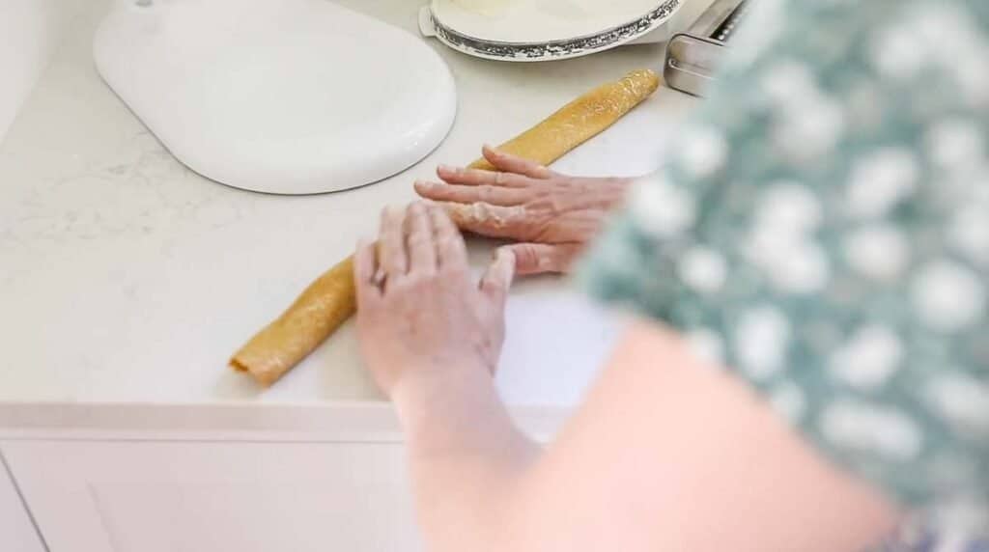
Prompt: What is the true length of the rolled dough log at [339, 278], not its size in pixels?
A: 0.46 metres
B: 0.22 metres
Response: A

